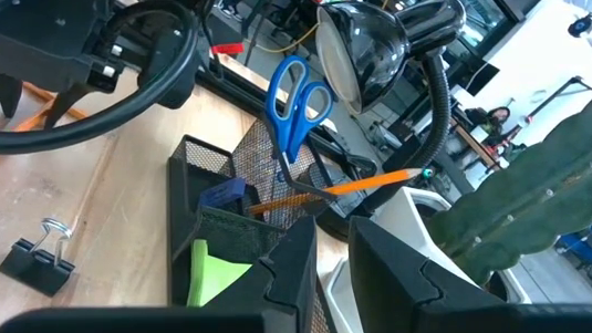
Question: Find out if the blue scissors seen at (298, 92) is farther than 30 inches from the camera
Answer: no

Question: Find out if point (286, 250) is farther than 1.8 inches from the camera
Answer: yes

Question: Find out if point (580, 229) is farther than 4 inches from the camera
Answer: yes

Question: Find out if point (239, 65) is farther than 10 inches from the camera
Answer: yes

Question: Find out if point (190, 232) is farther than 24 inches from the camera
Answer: no

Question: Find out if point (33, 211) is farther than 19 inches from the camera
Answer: no

